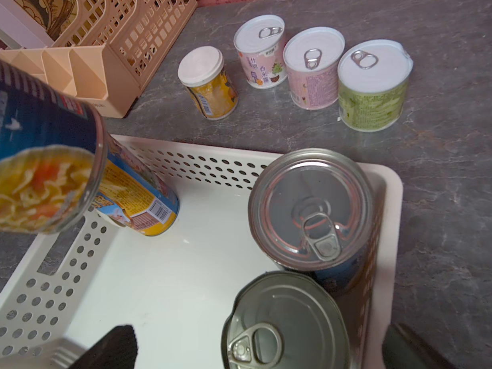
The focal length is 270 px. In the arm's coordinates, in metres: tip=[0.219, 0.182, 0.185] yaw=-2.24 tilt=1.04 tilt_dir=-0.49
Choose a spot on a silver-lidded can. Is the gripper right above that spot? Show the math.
Silver-lidded can: pixel (285, 347)
Going straight down, the gripper lands at: (293, 351)
Error right in the image ≈ -0.004 m
Error up in the image ≈ 0.002 m
Image right, in the arm's axes = (cos(yaw), sin(yaw)) = (cos(-2.24), sin(-2.24)) = (-0.620, -0.784)
Image up, in the arm's axes = (-sin(yaw), cos(yaw)) = (0.784, -0.620)
Move = error right × image right + error up × image up = -0.004 × (-0.620, -0.784) + 0.002 × (0.784, -0.620) = (0.004, 0.002) m
Target = tip + move = (0.219, 0.182) + (0.004, 0.002) = (0.223, 0.184) m
Length of the move = √(0.004² + 0.002²) = 0.004 m
Lined up (within 0.02 m)? 0.004 < 0.02, so yes
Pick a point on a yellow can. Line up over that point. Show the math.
Yellow can: pixel (202, 74)
Going straight down, the gripper lands at: (293, 351)
Error right in the image ≈ -0.104 m
Error up in the image ≈ 0.299 m
Image right, in the arm's axes = (cos(yaw), sin(yaw)) = (cos(-2.24), sin(-2.24)) = (-0.620, -0.784)
Image up, in the arm's axes = (-sin(yaw), cos(yaw)) = (0.784, -0.620)
Move = error right × image right + error up × image up = -0.104 × (-0.620, -0.784) + 0.299 × (0.784, -0.620) = (0.299, -0.104) m
Target = tip + move = (0.219, 0.182) + (0.299, -0.104) = (0.518, 0.078) m
Length of the move = √(0.299² + (-0.104)²) = 0.317 m
Lined up before the move (within 0.02 m)? 0.317 ≥ 0.02, so no
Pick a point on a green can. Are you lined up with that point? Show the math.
Green can: pixel (375, 66)
Going straight down, the gripper lands at: (293, 351)
Error right in the image ≈ 0.102 m
Error up in the image ≈ 0.255 m
Image right, in the arm's axes = (cos(yaw), sin(yaw)) = (cos(-2.24), sin(-2.24)) = (-0.620, -0.784)
Image up, in the arm's axes = (-sin(yaw), cos(yaw)) = (0.784, -0.620)
Move = error right × image right + error up × image up = 0.102 × (-0.620, -0.784) + 0.255 × (0.784, -0.620) = (0.137, -0.238) m
Target = tip + move = (0.219, 0.182) + (0.137, -0.238) = (0.356, -0.056) m
Length of the move = √(0.137² + (-0.238)²) = 0.275 m
Lined up (within 0.02 m)? 0.275 ≥ 0.02, so no
